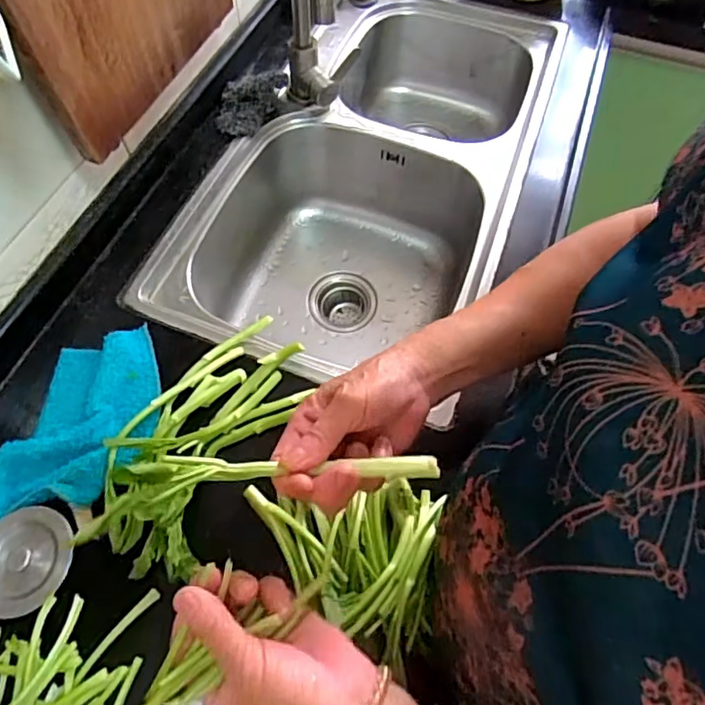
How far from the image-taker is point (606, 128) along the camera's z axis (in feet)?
3.79

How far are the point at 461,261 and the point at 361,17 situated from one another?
1.646ft

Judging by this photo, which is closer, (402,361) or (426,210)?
(402,361)

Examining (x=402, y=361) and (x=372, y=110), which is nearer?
(x=402, y=361)

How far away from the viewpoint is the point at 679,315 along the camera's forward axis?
0.718 feet

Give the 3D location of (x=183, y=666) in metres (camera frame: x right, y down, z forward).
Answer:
(-0.101, 0.182, 0.361)

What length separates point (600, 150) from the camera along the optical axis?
1.20 meters

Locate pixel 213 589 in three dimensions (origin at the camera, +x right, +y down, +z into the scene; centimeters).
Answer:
(-8.6, 14.0, 36.4)

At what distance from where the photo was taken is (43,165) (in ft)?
1.84

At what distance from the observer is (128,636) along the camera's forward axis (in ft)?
1.69

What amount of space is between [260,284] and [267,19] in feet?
1.51

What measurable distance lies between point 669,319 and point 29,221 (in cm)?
61.6

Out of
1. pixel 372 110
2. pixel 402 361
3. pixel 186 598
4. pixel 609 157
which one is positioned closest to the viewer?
pixel 186 598

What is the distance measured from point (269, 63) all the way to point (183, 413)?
637mm

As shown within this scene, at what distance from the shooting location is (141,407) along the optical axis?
599 mm

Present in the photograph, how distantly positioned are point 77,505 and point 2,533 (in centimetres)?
6.3

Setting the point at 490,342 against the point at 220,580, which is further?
the point at 490,342

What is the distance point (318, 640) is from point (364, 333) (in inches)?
22.18

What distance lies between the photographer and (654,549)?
216 millimetres

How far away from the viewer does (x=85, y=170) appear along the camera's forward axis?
24.90 inches

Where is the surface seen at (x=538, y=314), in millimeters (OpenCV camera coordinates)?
(139, -32, 417)

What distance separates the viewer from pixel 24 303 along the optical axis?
619mm

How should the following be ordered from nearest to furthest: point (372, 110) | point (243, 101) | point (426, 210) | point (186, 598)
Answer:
point (186, 598), point (243, 101), point (426, 210), point (372, 110)
